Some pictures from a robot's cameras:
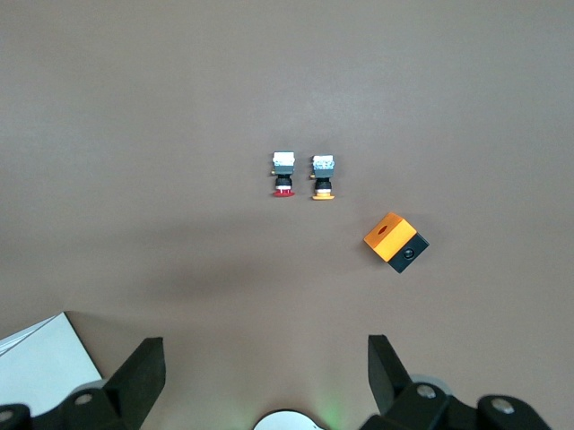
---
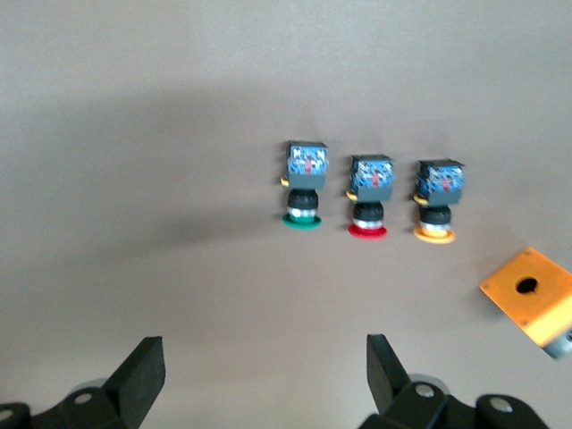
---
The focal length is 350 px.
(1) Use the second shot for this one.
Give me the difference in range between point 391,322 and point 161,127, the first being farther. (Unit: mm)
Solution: 108
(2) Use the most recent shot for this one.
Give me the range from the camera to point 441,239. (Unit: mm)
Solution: 335
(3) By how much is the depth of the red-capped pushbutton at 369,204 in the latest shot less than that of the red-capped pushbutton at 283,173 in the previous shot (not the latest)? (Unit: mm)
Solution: 271
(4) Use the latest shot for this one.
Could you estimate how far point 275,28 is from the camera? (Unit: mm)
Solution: 282
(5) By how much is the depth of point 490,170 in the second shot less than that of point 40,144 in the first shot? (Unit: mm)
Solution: 259
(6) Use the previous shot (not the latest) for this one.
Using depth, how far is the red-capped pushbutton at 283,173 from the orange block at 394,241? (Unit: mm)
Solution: 219
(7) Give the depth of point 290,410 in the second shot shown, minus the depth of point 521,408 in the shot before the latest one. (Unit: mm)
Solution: 367
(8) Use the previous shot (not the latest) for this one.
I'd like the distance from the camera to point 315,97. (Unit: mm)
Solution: 602
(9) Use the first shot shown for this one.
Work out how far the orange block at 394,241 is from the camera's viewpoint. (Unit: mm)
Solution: 572
